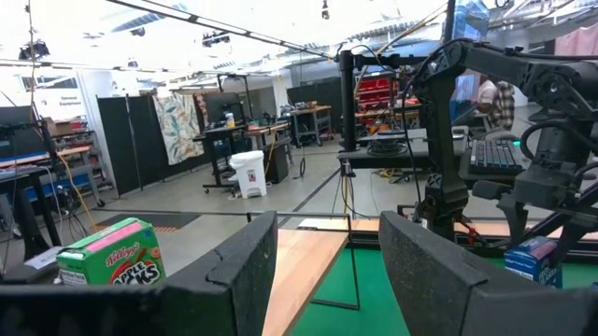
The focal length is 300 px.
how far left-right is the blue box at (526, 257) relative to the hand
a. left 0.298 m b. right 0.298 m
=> b. right 0.298 m
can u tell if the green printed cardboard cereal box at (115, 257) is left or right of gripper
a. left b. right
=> a. left
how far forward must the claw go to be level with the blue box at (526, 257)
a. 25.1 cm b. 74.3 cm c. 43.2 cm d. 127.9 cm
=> a. 25.1 cm
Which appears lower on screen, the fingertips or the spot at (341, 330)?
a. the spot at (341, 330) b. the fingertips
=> a. the spot at (341, 330)
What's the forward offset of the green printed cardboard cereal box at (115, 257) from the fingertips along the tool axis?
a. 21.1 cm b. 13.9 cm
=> b. 13.9 cm
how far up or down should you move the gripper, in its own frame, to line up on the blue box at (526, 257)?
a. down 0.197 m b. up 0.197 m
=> a. down 0.197 m
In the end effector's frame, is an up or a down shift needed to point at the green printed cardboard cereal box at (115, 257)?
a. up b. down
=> b. down
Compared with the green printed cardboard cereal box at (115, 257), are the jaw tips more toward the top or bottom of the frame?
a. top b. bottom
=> a. top
